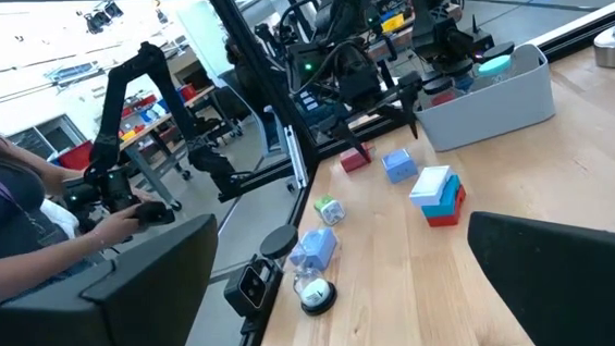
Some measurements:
Q: Guess how far pixel column 66, row 135 is from the lens. No need to be exact.
A: About 4.0 m from the camera.
Q: How far does pixel column 70, row 14 lie from the point of view of this shot? No need to be exact.
A: It's 4.1 m away.
Q: How much farther off is pixel column 145, row 170 than pixel column 409, row 168? No need to be exact.
A: Around 3.2 m, I think.
Q: What's the depth to pixel column 193, row 199? No need to be exact.
A: It's roughly 3.7 m from the lens.
Q: Say the depth of pixel column 414, row 236. No need to be exact.
A: Depth: 0.4 m.
Q: Find the depth of pixel column 592, row 158. No need to be exact.
A: About 0.4 m from the camera.
